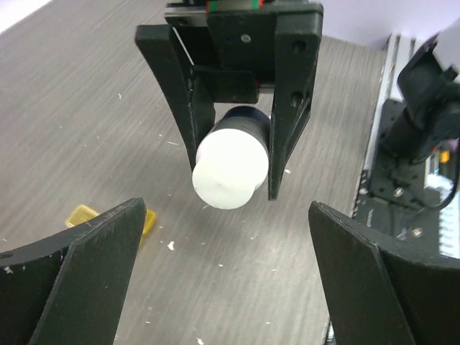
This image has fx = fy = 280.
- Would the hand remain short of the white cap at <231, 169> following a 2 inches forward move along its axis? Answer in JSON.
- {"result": false}
